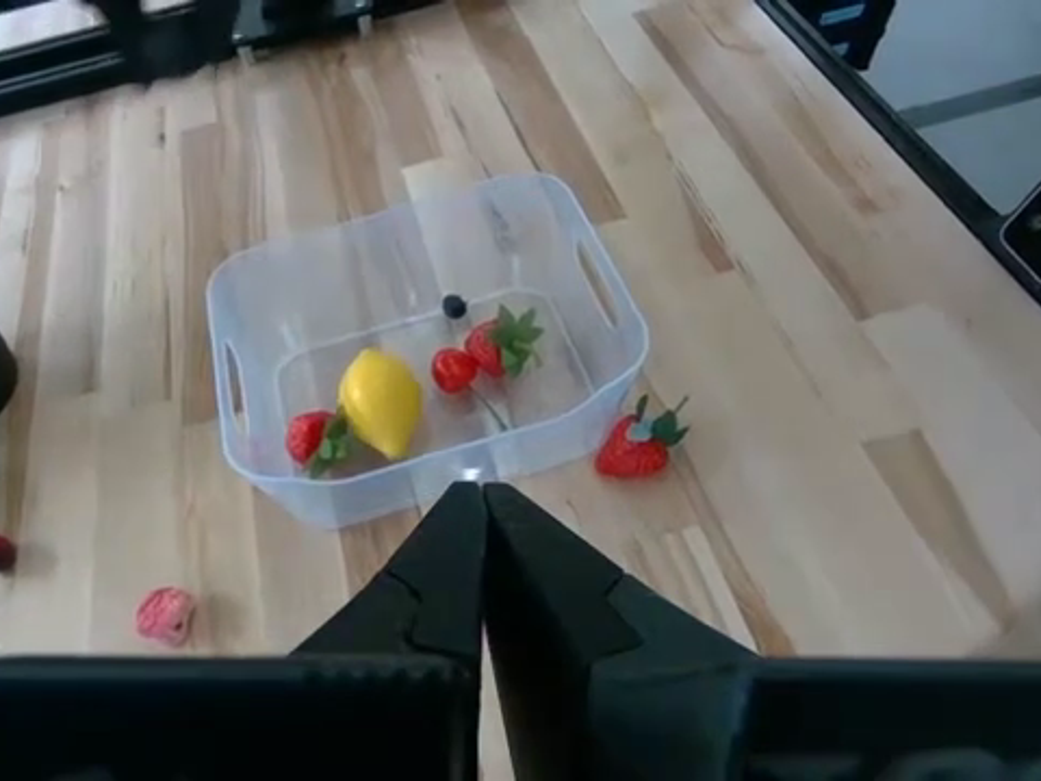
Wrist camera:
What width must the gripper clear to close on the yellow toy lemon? 4.5 cm
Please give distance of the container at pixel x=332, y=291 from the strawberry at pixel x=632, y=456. 20.9 cm
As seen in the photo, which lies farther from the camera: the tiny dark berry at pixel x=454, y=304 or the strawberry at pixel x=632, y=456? the tiny dark berry
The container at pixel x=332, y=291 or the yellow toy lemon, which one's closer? the yellow toy lemon
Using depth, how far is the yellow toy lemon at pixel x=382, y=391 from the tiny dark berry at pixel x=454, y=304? 8.5 cm
